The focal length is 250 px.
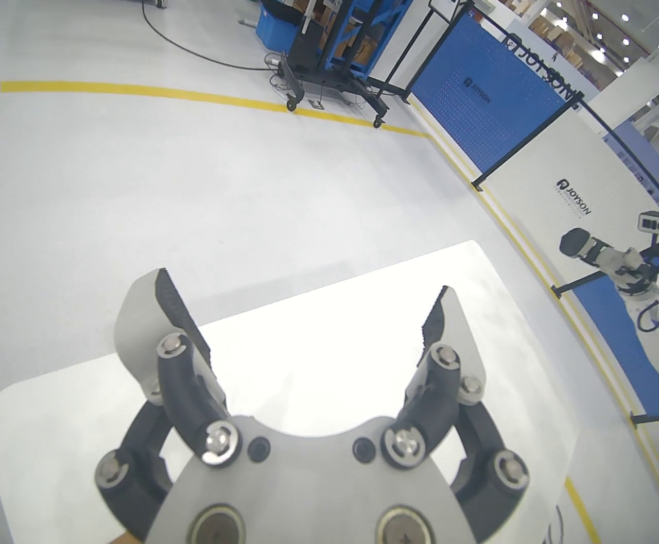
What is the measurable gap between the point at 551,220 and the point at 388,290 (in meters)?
2.85

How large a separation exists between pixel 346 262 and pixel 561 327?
90.48 inches

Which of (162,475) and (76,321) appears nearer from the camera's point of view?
(162,475)

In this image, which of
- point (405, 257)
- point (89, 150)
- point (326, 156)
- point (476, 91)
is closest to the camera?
point (89, 150)

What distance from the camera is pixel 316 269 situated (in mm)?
1209

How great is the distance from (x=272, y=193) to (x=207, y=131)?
0.52 metres

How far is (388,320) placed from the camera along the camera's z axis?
0.44 m

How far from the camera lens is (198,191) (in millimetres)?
1124

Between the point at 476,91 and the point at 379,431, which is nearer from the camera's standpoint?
the point at 379,431

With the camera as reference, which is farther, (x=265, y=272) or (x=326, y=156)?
(x=326, y=156)

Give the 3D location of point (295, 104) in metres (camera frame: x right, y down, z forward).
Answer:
(-0.142, -1.247, 1.756)

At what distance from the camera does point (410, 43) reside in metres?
2.21

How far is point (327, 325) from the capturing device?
372 mm

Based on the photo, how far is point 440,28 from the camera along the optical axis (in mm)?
2498

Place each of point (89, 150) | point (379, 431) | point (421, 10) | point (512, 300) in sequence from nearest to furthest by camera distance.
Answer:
point (379, 431), point (512, 300), point (89, 150), point (421, 10)

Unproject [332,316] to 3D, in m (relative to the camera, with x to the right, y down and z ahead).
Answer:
(0.028, 0.063, 0.385)

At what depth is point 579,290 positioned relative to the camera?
7.279ft

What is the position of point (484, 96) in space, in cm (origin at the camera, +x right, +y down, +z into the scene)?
(181.4, -191.6, 247.7)

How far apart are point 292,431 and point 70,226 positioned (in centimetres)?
105.8

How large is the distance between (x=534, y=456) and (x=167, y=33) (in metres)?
2.88

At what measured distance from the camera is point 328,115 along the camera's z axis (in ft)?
6.67

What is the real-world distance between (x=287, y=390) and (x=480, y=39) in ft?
12.35

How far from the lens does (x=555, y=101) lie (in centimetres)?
202.1
